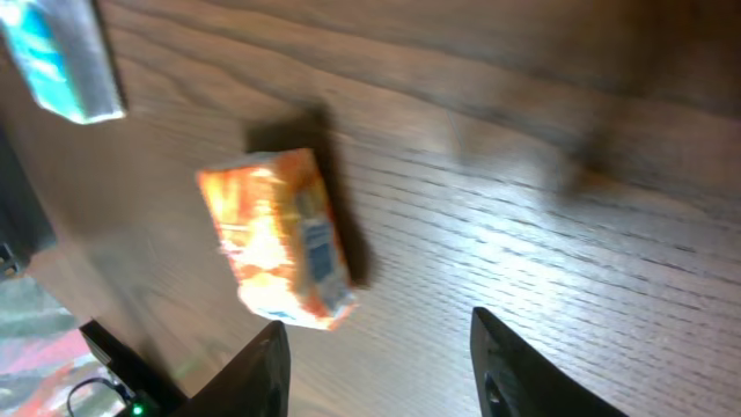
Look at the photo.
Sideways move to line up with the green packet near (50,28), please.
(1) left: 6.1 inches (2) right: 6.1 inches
1
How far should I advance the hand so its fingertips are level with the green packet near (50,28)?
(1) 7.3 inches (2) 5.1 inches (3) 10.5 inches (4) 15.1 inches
2
